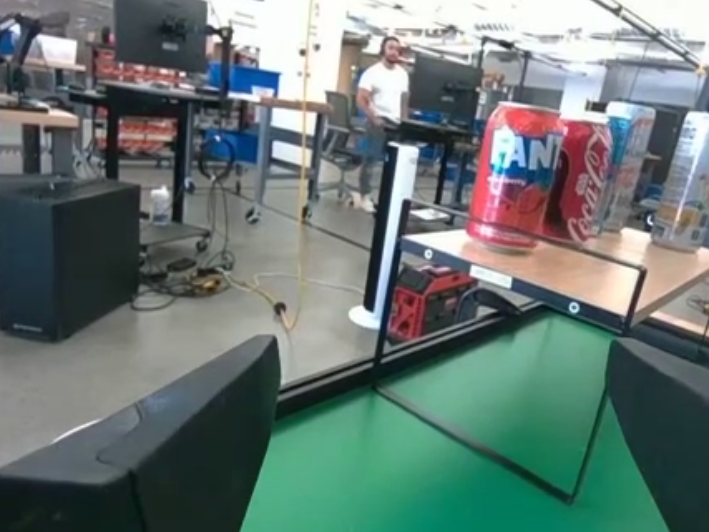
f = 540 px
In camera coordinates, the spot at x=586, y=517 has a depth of 36.2 cm.
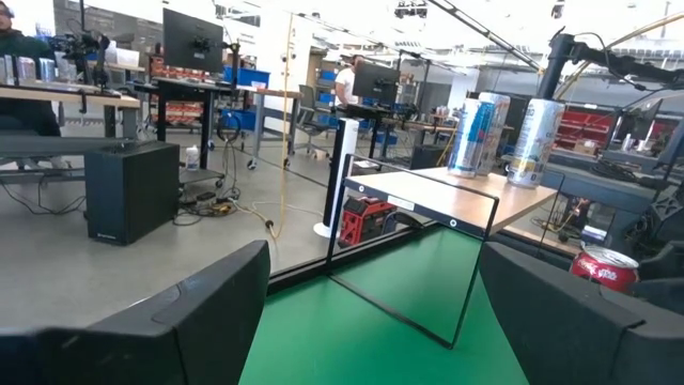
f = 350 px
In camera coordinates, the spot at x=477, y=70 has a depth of 376.9 cm.
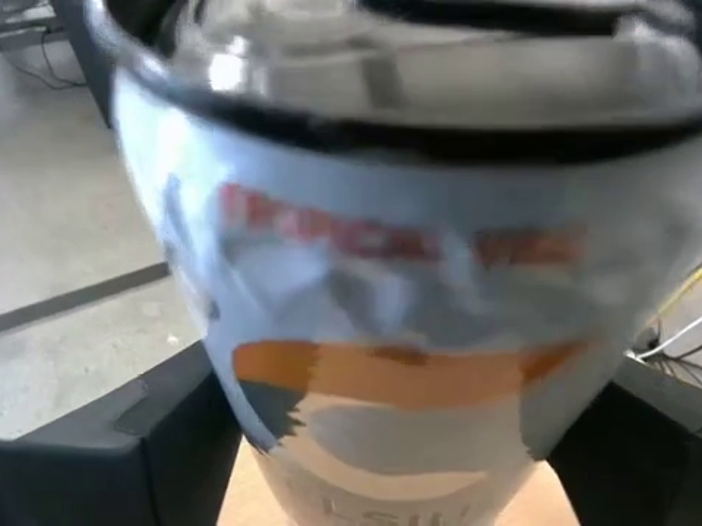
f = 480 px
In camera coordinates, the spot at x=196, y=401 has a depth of 7.2 cm.
